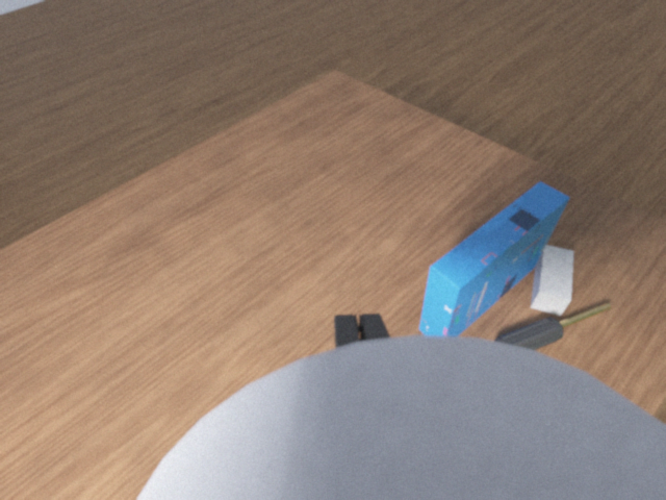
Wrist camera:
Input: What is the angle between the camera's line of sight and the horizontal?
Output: ~50 degrees
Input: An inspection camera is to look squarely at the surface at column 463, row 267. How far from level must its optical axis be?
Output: ~90 degrees
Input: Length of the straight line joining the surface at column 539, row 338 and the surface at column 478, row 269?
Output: ~4.5 in
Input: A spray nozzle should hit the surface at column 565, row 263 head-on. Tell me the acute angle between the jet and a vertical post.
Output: ~0 degrees
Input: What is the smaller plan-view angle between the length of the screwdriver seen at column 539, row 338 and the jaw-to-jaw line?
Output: ~18 degrees
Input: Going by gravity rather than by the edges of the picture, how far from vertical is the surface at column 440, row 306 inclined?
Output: ~0 degrees
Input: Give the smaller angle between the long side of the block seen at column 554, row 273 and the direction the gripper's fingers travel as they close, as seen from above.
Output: ~66 degrees
